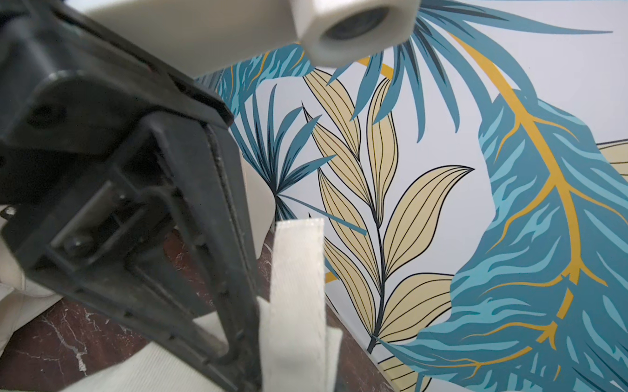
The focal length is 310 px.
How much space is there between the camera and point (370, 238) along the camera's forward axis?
1.961 ft

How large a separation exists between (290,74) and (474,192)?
411 mm

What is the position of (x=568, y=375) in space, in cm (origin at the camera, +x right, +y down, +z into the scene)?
(35.6, 23.7, 45.8)

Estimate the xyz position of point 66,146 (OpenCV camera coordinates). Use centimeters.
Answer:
(-5.7, -1.0, 6.8)

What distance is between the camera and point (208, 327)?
99 millimetres

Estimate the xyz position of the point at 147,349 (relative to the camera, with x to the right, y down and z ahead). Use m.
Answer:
(-0.056, 0.048, 0.098)

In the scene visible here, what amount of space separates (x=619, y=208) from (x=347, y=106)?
40.9cm

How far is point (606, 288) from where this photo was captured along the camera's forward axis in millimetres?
435

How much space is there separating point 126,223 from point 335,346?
0.071m

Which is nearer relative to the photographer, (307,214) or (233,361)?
(233,361)

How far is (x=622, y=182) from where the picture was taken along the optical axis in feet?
1.388

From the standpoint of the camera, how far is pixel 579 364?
0.452m

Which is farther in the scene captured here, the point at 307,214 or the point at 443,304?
the point at 307,214

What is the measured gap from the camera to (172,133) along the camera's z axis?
3.16 inches

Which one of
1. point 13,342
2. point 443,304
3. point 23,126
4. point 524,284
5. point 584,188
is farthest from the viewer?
point 443,304

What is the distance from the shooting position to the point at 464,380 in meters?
0.527

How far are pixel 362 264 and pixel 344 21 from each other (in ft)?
1.818

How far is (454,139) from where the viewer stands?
0.517 meters

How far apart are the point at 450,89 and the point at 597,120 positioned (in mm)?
182

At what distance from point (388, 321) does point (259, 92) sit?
1.734 ft

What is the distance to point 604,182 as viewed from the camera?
16.97 inches

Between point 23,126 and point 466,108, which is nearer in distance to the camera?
point 23,126

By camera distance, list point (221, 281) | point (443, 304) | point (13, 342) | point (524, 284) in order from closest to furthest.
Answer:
point (221, 281)
point (13, 342)
point (524, 284)
point (443, 304)
